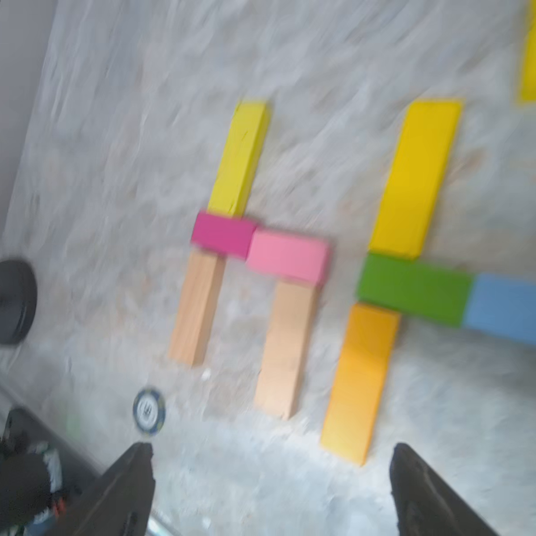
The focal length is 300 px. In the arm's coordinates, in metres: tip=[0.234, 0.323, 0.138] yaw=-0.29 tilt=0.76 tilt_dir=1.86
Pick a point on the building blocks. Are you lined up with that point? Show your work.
Building blocks: pixel (287, 255)
Where the gripper would land if lowered vertically: (348, 394)
Offset right in the picture: about -0.042 m
Offset up in the picture: about 0.089 m
Picture right, in the arm's axes = (cos(yaw), sin(yaw)) = (cos(-0.29), sin(-0.29)) = (0.958, -0.286)
Picture up, in the arm's axes = (-sin(yaw), cos(yaw)) = (0.286, 0.958)
Move = offset right * picture right + offset up * picture up = -0.042 * (0.958, -0.286) + 0.089 * (0.286, 0.958) = (-0.015, 0.097) m
Target = tip + move = (0.234, 0.323) + (-0.015, 0.097) = (0.219, 0.420) m
Length of the move = sqrt((-0.015)^2 + 0.097^2) = 0.098 m
Lined up (within 0.02 m)? 0.098 >= 0.02, so no
